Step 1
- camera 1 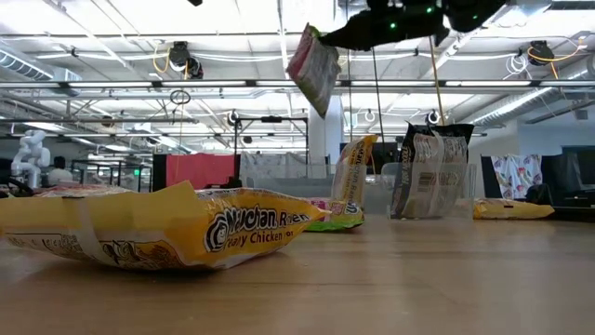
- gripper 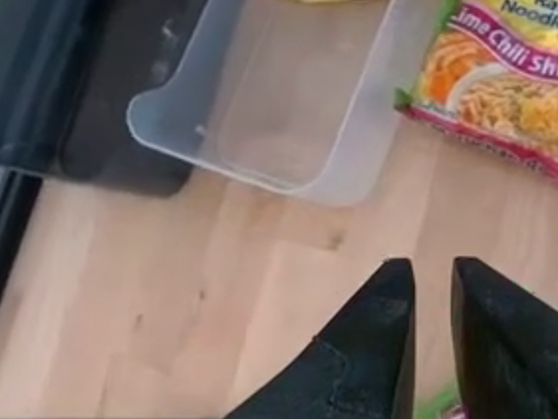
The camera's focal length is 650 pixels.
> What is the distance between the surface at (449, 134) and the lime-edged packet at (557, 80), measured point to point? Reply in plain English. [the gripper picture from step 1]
The Euclidean distance from the surface at (449, 134) to the lime-edged packet at (557, 80) measures 0.065 meters.
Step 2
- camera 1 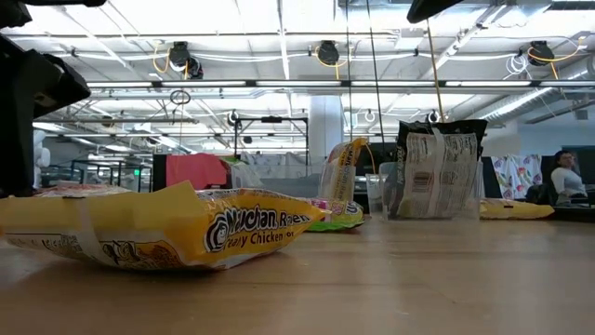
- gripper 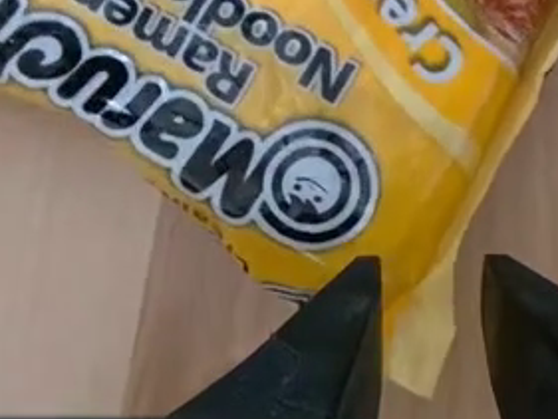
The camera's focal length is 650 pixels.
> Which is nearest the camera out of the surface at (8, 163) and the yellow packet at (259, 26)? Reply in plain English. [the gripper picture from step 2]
Of the surface at (8, 163) and the yellow packet at (259, 26), the shallower in depth is the yellow packet at (259, 26).
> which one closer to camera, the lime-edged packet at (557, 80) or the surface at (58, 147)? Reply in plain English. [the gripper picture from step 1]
Of the lime-edged packet at (557, 80) and the surface at (58, 147), the one in front from the camera's view is the lime-edged packet at (557, 80).
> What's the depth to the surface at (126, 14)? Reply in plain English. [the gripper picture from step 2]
The surface at (126, 14) has a depth from the camera of 0.121 meters.
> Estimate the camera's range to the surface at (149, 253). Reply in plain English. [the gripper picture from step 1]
From the lens, the surface at (149, 253) is about 0.461 meters away.
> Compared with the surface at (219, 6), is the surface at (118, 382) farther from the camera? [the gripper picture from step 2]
Yes.
